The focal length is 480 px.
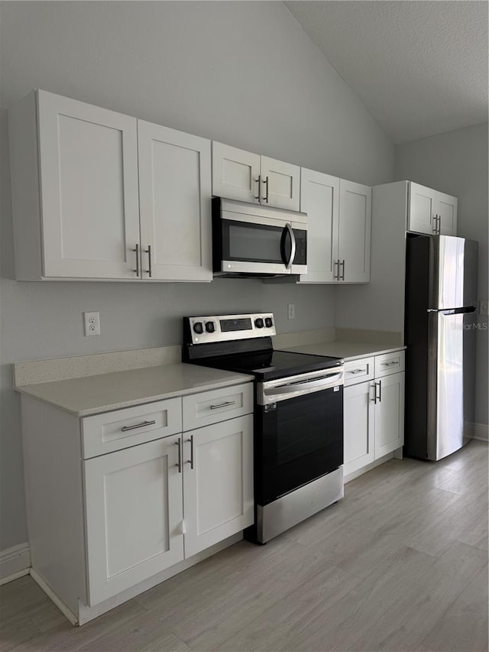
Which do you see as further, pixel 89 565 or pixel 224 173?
pixel 224 173

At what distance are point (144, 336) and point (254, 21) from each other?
220cm

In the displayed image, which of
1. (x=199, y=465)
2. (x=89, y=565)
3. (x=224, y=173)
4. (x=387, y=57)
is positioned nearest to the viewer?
(x=89, y=565)

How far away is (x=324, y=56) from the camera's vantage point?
145 inches

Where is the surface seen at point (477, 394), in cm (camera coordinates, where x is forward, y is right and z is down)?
(407, 197, 58)

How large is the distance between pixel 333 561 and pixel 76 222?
1960mm

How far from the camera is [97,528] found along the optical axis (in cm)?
183

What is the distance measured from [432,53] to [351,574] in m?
3.32

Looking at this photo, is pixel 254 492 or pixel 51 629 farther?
pixel 254 492

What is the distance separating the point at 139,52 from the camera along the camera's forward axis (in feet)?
8.48

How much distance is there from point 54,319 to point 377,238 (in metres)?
2.49

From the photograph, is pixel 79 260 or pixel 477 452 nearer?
pixel 79 260

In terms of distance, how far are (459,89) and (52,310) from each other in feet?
10.9

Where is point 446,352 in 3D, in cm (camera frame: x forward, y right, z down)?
(355, 149, 20)

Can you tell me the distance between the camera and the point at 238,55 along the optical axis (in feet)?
10.1

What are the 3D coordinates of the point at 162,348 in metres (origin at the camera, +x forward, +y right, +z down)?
(2.73, -0.47, 0.13)

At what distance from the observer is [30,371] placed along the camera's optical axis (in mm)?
2219

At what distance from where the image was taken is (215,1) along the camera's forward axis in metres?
2.91

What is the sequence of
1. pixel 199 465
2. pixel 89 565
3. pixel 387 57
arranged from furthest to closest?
pixel 387 57
pixel 199 465
pixel 89 565

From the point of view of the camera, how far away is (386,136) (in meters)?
4.35

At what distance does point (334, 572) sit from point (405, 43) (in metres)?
3.33

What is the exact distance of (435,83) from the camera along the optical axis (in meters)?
3.62

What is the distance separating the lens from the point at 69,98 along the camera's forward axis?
1.97m
